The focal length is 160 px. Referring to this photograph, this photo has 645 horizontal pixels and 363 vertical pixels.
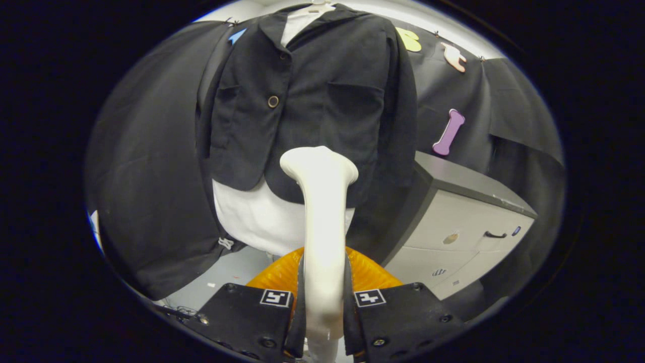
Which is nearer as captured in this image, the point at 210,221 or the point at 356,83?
the point at 356,83

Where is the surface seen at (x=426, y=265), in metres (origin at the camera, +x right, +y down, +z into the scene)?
(0.274, 0.260, 0.329)

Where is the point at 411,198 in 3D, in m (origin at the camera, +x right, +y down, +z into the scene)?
(0.176, 0.036, 0.307)

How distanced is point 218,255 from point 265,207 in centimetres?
135.5

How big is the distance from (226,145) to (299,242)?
0.319 metres

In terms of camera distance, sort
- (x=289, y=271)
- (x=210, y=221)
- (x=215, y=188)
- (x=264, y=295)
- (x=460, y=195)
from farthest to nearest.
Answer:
(x=210, y=221) > (x=215, y=188) > (x=460, y=195) > (x=289, y=271) > (x=264, y=295)

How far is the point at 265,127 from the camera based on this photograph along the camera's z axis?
280 millimetres

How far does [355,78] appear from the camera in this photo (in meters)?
0.233

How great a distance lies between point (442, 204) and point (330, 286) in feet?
0.875

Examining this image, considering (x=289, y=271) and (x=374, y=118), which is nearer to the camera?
(x=289, y=271)

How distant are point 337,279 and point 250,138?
1.042 ft

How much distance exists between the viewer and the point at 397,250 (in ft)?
1.057

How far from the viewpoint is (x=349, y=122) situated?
0.262 meters

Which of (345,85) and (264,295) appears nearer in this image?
(264,295)

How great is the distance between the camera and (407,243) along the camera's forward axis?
306mm

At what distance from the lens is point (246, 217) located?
0.380m

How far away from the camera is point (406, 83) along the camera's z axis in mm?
237

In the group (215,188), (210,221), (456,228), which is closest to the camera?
(456,228)

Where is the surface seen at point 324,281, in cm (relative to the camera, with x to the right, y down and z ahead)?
(-0.2, 7.7, 9.3)

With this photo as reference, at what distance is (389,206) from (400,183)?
111mm

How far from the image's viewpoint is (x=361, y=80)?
233mm

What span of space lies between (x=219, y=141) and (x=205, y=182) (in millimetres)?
803

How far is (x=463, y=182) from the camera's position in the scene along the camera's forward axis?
24.6cm
